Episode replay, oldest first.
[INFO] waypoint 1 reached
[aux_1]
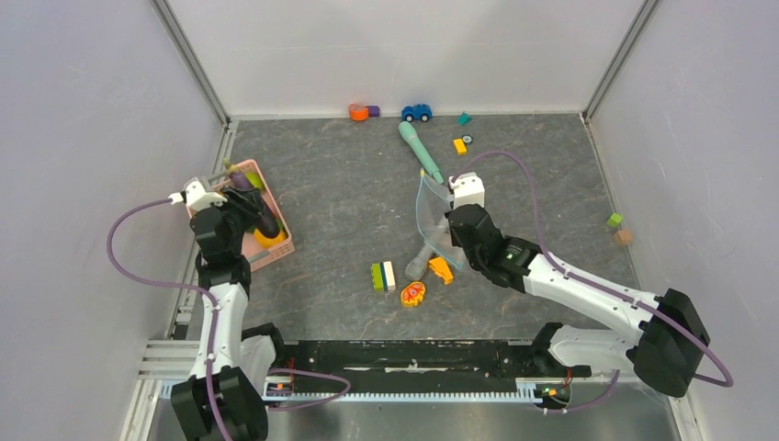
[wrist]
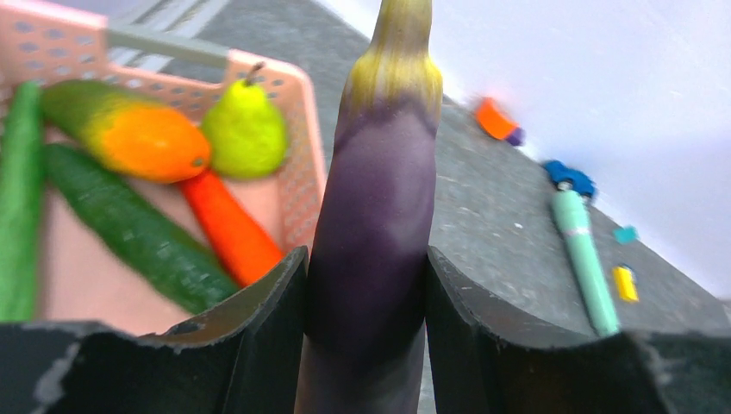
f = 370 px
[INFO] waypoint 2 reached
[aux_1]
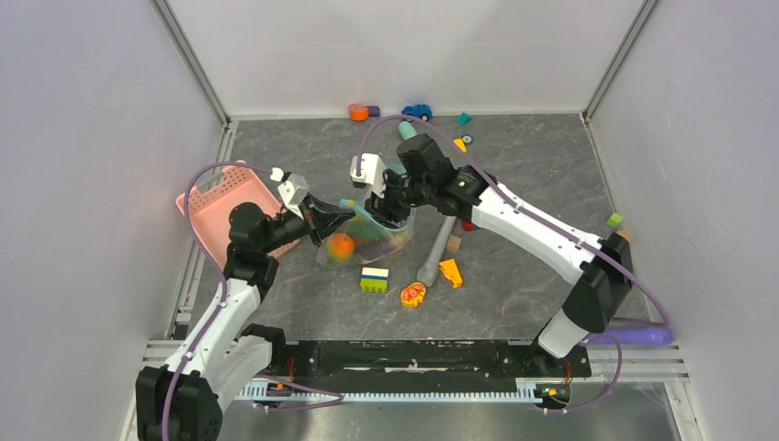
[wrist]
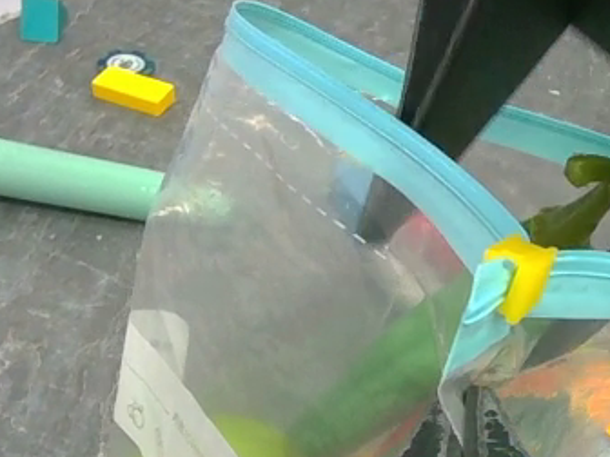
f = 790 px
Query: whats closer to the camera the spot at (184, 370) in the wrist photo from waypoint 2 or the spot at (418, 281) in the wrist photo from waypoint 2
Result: The spot at (418, 281) in the wrist photo from waypoint 2
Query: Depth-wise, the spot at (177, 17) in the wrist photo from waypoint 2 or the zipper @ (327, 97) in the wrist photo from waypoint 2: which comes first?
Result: The zipper @ (327, 97) in the wrist photo from waypoint 2
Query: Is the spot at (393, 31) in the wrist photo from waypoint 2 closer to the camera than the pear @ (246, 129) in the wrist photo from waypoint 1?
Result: Nope
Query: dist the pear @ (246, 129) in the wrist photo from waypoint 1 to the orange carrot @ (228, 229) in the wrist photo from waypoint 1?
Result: 3.0in
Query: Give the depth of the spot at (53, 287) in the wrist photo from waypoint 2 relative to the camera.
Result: 19.1in
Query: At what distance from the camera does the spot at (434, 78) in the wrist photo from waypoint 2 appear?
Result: 6.4in
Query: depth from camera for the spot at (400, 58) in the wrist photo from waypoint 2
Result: 27.4in
